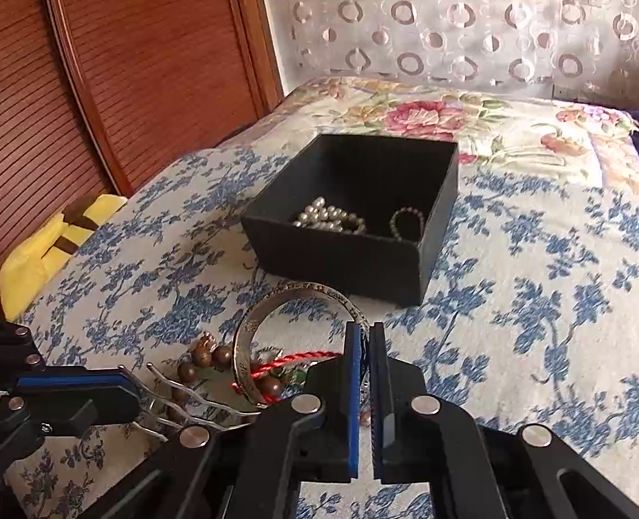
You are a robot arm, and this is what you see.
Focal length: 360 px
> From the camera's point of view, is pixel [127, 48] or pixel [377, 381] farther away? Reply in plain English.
Comparing pixel [127, 48] and pixel [377, 381], the more distant object is pixel [127, 48].
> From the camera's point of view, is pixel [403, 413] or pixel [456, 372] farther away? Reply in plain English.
Comparing pixel [403, 413] and pixel [456, 372], the more distant object is pixel [456, 372].
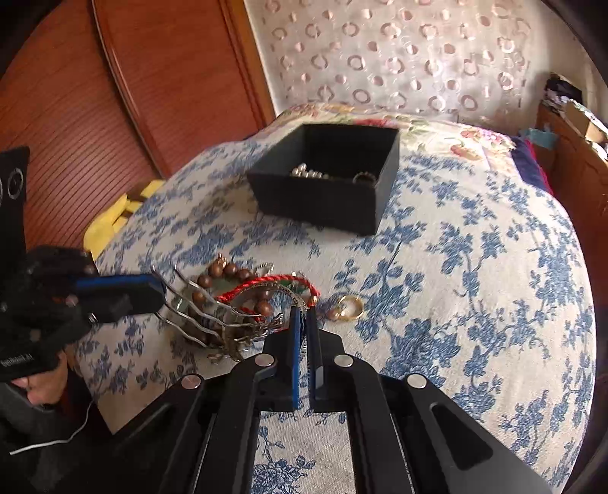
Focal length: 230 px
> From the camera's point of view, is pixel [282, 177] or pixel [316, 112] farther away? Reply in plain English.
Comparing pixel [282, 177] and pixel [316, 112], the more distant object is pixel [316, 112].
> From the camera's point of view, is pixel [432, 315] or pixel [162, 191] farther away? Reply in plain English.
Comparing pixel [432, 315] and pixel [162, 191], the more distant object is pixel [162, 191].
